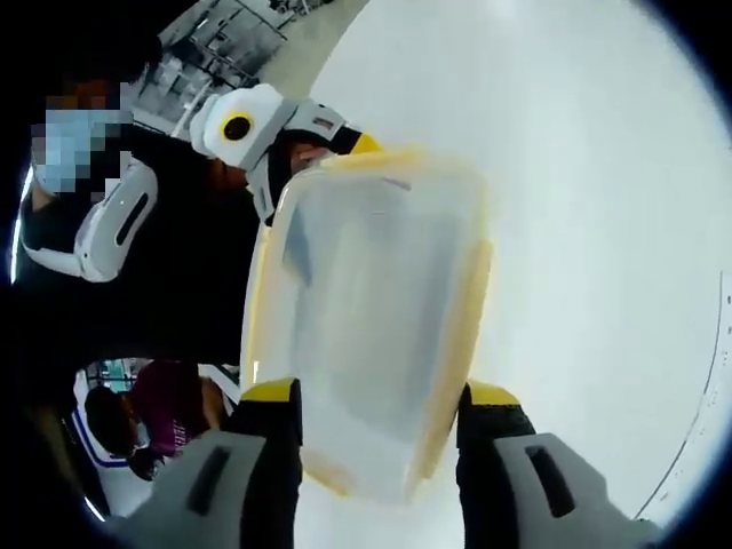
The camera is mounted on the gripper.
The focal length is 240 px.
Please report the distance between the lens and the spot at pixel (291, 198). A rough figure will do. 16 cm.
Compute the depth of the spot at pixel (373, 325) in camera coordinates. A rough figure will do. 20 cm.
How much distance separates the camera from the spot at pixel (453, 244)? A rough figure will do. 18 cm.
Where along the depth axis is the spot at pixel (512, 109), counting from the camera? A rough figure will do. 16 cm.
